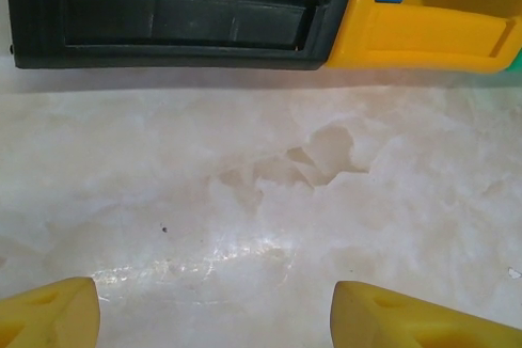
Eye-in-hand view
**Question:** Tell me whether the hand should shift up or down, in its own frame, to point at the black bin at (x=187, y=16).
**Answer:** You'd move up.

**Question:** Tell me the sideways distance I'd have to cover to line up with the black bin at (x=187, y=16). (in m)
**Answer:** Probably 0.01 meters to the left.

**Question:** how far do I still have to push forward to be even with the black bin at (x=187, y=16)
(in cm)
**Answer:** 8 centimeters ahead.

